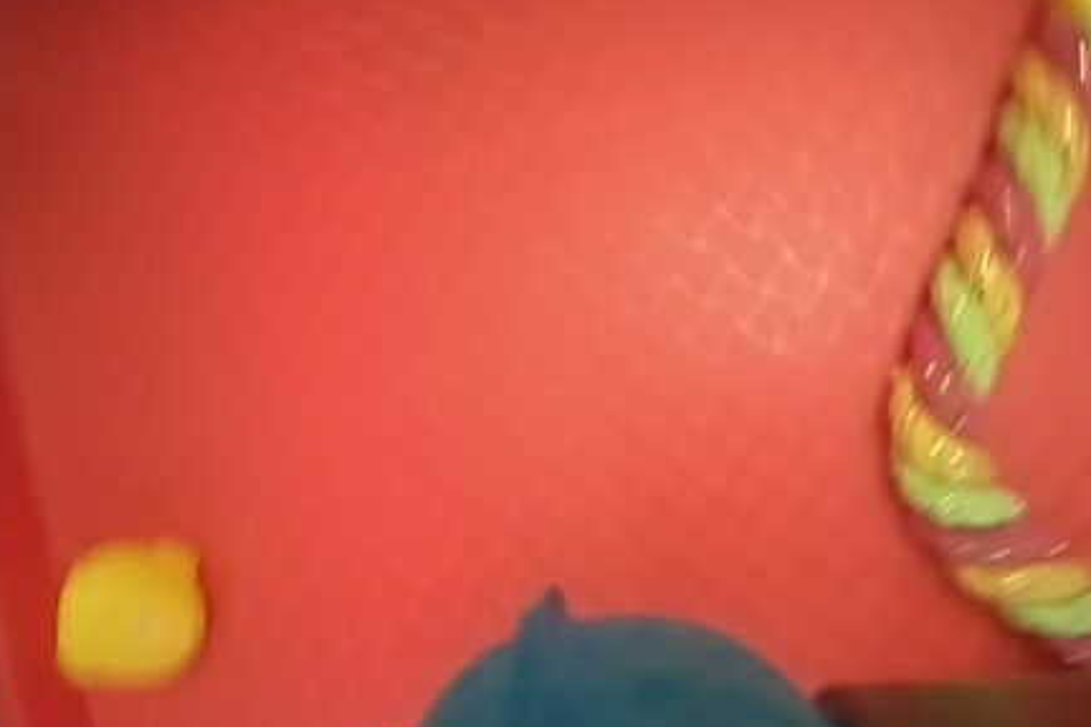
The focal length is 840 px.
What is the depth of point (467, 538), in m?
0.184
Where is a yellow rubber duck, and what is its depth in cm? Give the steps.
Position in the image: (127, 601)
Endpoints: (59, 614), (206, 614)
Size in the image = 206 - 59 = 147 px
Physical size: about 3.3 cm
Depth = focal length * physical size / size in the image = 840 * 3.3 / 147 = 18.9 cm
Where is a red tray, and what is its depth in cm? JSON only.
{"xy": [431, 234], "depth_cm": 17.7}
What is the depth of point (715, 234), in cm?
17.0
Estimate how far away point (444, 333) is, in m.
0.179
